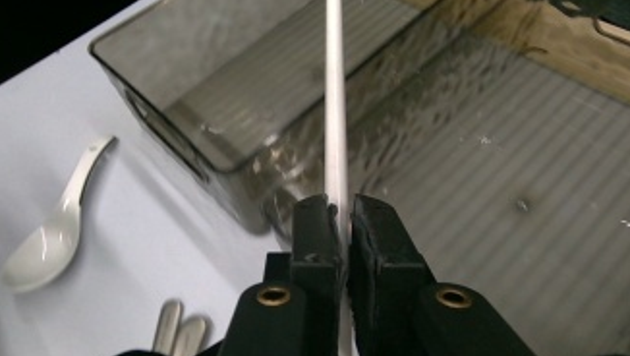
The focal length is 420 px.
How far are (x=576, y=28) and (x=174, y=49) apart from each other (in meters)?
0.287

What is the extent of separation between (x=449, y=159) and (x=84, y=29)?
40.1 cm

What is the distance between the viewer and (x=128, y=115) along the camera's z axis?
1.126 feet

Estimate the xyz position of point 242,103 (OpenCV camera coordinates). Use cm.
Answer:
(-5.8, -5.8, 33.3)

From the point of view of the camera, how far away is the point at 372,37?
35.7cm

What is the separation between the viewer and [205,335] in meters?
0.234

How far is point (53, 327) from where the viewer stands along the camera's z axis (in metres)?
0.249

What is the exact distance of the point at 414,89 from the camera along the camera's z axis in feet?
0.767

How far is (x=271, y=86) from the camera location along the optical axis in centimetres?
33.9

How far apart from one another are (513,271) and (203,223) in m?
0.190

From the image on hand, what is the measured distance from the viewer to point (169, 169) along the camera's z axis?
0.306m

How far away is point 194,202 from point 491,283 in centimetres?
19.3

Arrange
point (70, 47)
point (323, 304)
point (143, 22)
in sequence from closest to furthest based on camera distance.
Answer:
point (323, 304), point (143, 22), point (70, 47)

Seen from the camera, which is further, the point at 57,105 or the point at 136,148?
the point at 57,105

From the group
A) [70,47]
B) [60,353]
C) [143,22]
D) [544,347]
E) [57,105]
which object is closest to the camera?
[544,347]

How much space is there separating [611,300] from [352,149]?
0.499ft

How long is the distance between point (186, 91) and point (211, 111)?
1.35 inches

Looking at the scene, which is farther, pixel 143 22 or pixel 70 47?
pixel 70 47

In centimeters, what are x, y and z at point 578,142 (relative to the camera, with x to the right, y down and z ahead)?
(16.8, -2.3, 27.5)

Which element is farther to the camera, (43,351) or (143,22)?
(143,22)

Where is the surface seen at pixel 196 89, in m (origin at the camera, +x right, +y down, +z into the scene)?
(-0.099, -0.073, 0.348)

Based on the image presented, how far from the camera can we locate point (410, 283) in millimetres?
71

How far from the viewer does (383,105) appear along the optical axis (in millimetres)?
218
